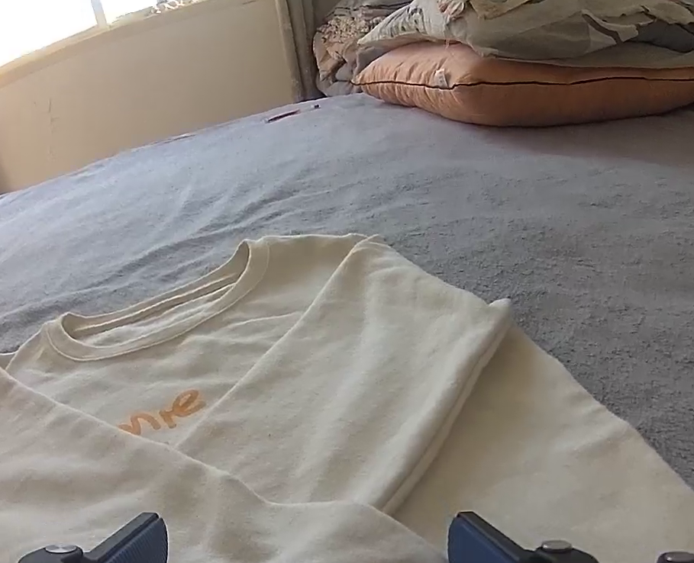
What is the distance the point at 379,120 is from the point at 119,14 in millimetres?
1932

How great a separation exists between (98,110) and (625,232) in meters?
2.38

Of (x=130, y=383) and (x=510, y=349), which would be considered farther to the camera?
(x=130, y=383)

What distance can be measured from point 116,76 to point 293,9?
0.80 metres

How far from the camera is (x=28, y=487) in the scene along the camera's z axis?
0.21 meters

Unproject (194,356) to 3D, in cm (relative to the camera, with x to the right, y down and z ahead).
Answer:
(-7.9, 3.8, 28.7)

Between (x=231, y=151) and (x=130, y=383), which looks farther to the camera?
(x=231, y=151)

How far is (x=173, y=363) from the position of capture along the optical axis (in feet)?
0.94

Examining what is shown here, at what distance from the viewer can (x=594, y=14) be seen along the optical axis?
0.60m

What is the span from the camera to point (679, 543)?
12.6 centimetres

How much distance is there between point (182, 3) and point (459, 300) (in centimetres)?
241.0

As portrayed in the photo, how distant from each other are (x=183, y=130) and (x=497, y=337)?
2.33 metres

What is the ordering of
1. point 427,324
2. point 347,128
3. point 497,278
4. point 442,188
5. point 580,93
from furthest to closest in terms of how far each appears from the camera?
point 347,128 → point 580,93 → point 442,188 → point 497,278 → point 427,324

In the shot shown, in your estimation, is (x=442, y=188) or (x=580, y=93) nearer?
(x=442, y=188)

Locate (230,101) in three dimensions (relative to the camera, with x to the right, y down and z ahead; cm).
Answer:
(-48.2, -78.7, 232.5)

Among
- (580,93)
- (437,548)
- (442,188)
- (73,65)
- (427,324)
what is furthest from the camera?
(73,65)

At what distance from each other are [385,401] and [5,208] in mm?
1258

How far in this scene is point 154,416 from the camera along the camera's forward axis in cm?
24.9

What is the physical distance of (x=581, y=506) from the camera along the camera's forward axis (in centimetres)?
15.0

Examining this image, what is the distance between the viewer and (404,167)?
1.918 ft

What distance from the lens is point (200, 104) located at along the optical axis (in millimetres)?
2311

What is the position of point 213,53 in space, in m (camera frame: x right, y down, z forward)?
(-0.543, -0.996, 2.252)

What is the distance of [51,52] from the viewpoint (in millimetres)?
2116
